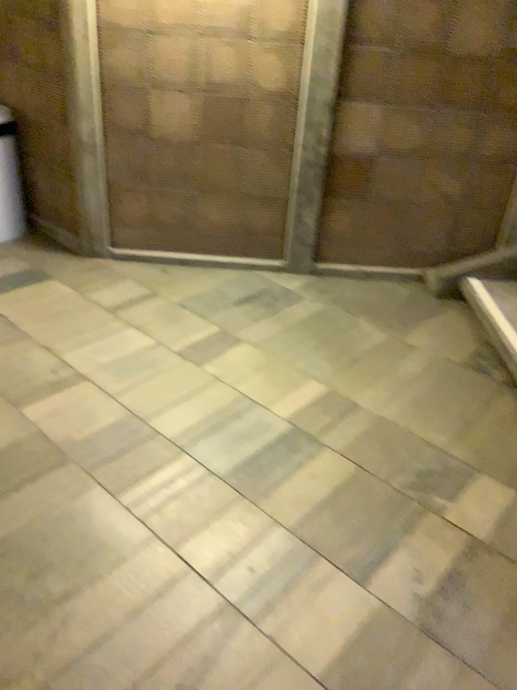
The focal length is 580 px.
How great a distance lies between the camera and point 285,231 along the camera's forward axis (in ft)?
10.8

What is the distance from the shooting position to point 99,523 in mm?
1765

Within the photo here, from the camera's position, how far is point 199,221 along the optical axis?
10.8 feet

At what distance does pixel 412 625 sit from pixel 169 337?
1630mm

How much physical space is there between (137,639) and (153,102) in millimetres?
2482

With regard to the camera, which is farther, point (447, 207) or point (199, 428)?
point (447, 207)

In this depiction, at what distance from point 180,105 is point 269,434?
1.80 metres

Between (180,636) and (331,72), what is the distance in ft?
8.37

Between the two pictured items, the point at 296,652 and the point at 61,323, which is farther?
the point at 61,323

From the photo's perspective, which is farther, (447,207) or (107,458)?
(447,207)

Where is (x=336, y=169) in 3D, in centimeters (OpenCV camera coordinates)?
(43, -91, 312)

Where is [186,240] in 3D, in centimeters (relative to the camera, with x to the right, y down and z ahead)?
(-42, -57, 336)

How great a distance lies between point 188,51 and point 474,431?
2208 mm

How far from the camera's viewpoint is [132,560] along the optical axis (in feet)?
5.43

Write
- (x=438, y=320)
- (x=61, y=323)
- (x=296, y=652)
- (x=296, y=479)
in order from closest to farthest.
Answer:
(x=296, y=652)
(x=296, y=479)
(x=61, y=323)
(x=438, y=320)

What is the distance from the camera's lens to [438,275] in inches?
132

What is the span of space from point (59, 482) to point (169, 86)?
2.03 m

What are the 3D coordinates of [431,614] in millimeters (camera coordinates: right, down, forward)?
(475, 758, 1579)

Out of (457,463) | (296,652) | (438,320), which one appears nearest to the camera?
(296,652)

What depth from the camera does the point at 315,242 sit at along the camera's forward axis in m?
3.33

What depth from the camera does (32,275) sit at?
3191 mm

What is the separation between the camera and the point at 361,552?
1.74 m

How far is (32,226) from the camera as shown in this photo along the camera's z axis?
365 centimetres
